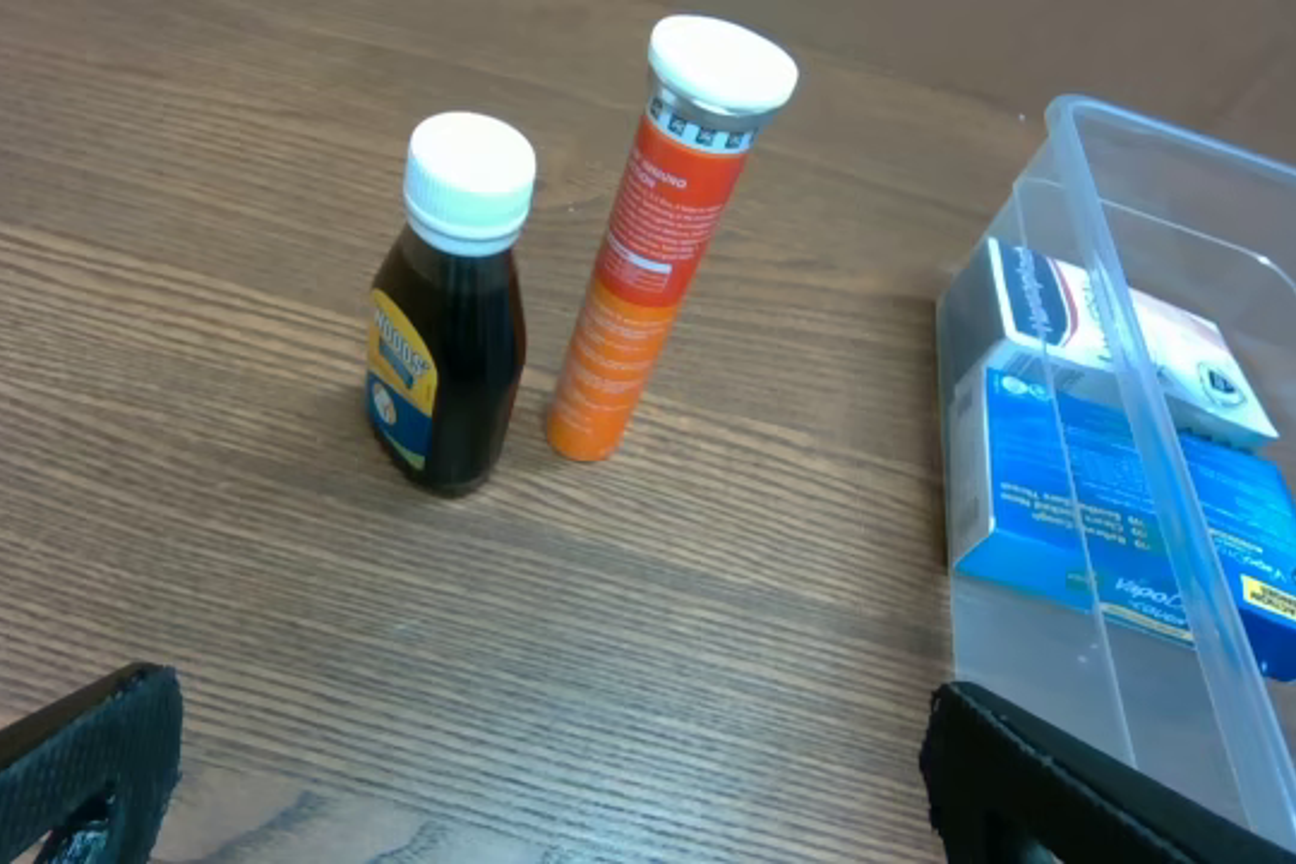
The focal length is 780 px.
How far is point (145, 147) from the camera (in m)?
0.328
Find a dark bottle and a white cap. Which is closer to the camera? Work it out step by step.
Dark bottle: pixel (447, 325), depth ≈ 19.9 cm
White cap: pixel (469, 176), depth ≈ 17.3 cm
Compare the depths: 17.3 < 19.9
Closer: white cap
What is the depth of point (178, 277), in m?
0.287
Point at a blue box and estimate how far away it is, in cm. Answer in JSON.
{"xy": [1018, 550], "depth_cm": 25.2}
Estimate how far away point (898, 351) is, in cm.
34.7
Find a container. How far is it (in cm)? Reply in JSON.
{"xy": [1141, 202], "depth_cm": 32.3}
